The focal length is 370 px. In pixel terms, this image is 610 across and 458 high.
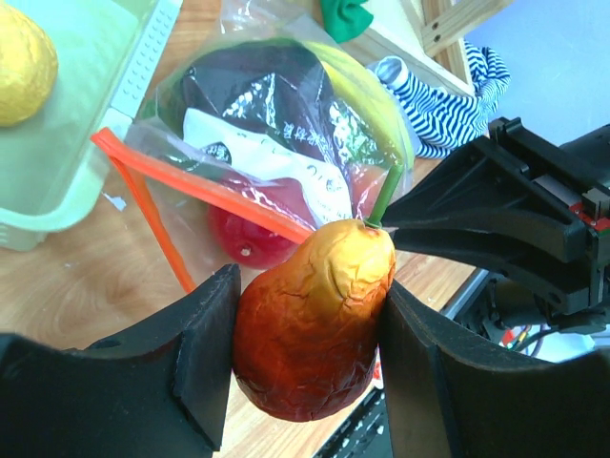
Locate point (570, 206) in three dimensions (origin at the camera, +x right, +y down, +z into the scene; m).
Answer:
(0.126, -0.012, 0.178)

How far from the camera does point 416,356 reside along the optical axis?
0.089 metres

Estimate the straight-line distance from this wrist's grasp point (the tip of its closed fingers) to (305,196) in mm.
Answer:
77

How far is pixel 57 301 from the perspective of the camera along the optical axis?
20.4cm

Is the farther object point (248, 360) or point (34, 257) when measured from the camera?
point (34, 257)

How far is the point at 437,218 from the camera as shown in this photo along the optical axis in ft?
0.739

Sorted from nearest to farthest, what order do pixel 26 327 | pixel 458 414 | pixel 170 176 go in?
pixel 458 414 < pixel 170 176 < pixel 26 327

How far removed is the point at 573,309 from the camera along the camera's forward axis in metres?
0.198

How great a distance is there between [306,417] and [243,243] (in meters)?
0.130

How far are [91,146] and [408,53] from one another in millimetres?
383

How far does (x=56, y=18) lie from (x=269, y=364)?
0.878 feet

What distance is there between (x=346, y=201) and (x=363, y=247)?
138 mm

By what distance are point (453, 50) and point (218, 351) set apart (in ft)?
1.898

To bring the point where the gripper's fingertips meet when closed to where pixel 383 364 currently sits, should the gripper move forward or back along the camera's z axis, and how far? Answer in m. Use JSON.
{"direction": "back", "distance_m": 0.019}

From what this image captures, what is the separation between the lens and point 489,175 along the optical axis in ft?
0.736

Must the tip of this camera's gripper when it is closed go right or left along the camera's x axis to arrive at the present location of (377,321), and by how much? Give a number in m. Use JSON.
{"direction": "right", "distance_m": 0.022}

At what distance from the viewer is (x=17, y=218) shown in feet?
0.442

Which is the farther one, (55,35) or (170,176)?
(55,35)

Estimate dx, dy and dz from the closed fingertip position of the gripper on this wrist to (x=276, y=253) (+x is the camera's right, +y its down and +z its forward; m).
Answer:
(-0.020, -0.006, 0.080)

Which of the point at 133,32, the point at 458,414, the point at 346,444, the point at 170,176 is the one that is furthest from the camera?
the point at 346,444

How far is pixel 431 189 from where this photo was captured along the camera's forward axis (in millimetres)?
245

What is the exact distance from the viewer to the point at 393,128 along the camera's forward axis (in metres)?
0.315

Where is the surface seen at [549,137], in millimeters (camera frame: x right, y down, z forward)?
(426, -169, 657)

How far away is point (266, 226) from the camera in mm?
174

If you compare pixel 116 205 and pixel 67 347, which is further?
pixel 116 205

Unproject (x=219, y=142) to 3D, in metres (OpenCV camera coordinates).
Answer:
(-0.049, -0.048, 0.198)

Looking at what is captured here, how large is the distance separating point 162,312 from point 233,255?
0.144 m
